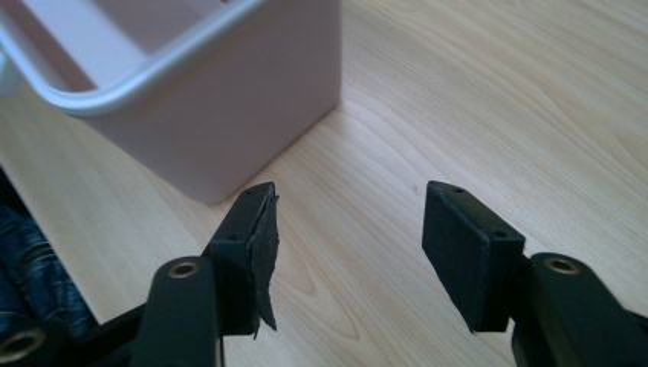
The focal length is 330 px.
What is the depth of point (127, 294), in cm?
22.7
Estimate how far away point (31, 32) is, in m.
0.181
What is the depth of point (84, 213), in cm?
25.3
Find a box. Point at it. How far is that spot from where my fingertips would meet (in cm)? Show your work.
Where the fingertips would meet: at (349, 202), depth ≈ 11.2 cm
Box: at (199, 80), depth ≈ 15.0 cm
Forward = object depth - fingertip depth = 15.0 - 11.2 = 3.8 cm
Right of the fingertips ≈ -6.5 cm
Down from the fingertips ≈ -5.3 cm
Straight-line distance = √(forward² + right² + down²) = √(3.8² + (-6.5)² + (-5.3)²) = 9.2 cm
